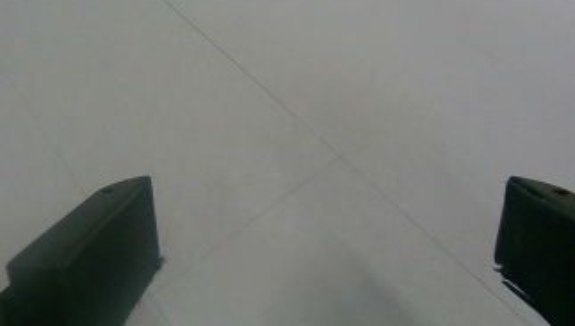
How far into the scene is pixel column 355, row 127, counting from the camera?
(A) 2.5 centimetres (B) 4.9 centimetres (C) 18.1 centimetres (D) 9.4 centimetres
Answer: (C)
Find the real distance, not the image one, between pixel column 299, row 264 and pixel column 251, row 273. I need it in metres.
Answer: 0.018 metres.
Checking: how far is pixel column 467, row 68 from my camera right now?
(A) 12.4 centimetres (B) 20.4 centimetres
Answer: (B)
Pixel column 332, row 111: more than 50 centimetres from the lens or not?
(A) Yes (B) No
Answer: (B)
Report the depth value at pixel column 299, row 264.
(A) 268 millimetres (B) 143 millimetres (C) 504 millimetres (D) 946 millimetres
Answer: (B)
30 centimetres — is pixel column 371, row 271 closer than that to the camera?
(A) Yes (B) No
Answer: (A)
